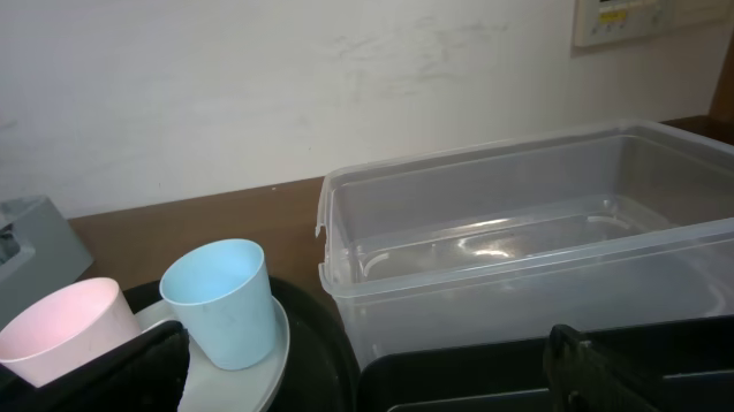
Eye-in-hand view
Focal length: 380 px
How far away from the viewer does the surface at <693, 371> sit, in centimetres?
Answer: 24.5 centimetres from the camera.
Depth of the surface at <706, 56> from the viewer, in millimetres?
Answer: Depth: 559 millimetres.
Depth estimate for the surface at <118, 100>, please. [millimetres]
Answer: About 556 millimetres.
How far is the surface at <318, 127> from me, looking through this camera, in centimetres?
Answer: Looks like 59.1 centimetres.
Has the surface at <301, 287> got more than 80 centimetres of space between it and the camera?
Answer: No.
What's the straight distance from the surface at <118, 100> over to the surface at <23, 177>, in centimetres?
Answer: I get 23.2 centimetres.
